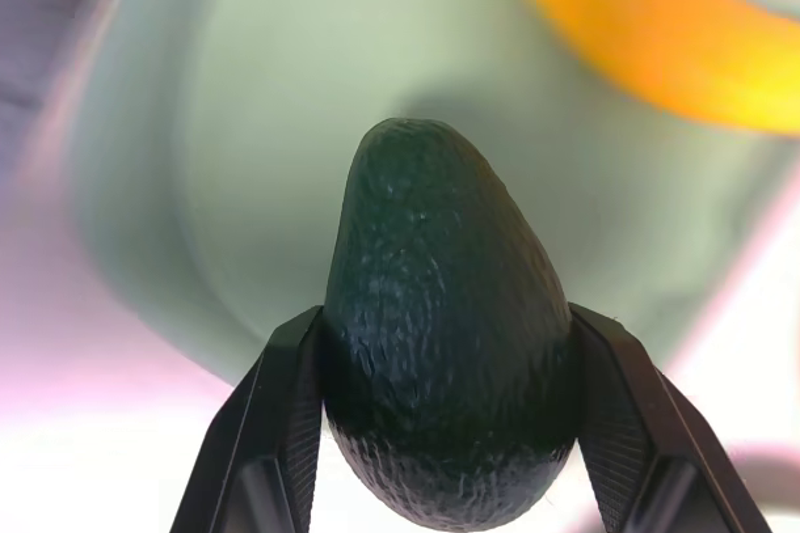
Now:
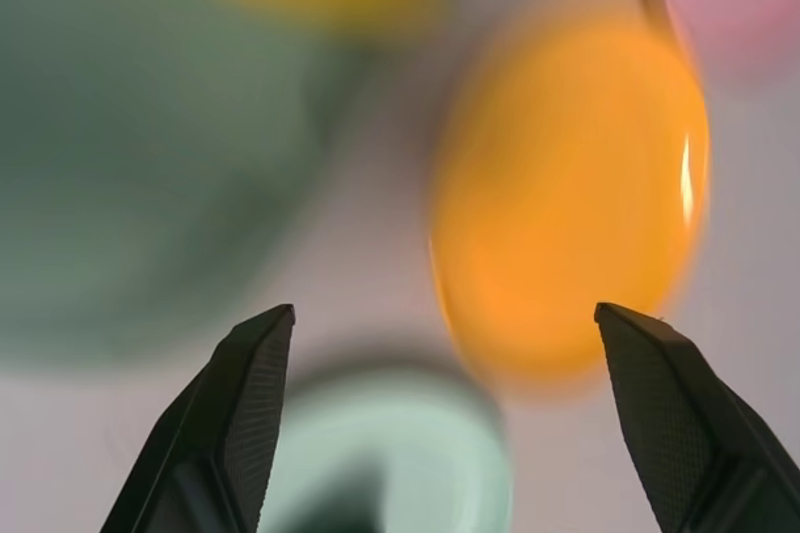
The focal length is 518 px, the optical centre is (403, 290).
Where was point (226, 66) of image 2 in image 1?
[622, 169]
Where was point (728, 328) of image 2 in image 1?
out of view
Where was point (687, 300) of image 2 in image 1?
out of view
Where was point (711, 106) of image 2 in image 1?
out of view
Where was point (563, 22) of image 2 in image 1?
out of view
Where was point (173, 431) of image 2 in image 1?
on the gripper
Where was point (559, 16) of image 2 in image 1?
out of view
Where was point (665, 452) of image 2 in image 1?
on the gripper
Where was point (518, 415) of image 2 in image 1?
out of view
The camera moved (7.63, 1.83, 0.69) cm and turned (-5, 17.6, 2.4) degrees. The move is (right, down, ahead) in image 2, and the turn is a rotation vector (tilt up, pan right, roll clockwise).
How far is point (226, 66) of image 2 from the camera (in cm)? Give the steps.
Match in image 1: (622, 169)
Lens distortion: small
With the camera's turn undone = (622, 169) rotated by (5, -17.6, -2.4) degrees = (448, 126)
Parallax in x = 448 - 226 = 222 px
Pixels from centre = 448 - 403 = 45 px
Depth = (focal length · move right - pixels from centre · move ahead) / parallax = (518 · 7.63 - 45 · 0.69) / 222 = (3952.34 - 31.05) / 222 = 3921.29 / 222 = 17.7 cm
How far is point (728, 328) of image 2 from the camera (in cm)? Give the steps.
Match in image 1: out of view, so can't triangulate
Estimated depth ≈ 37.5 cm
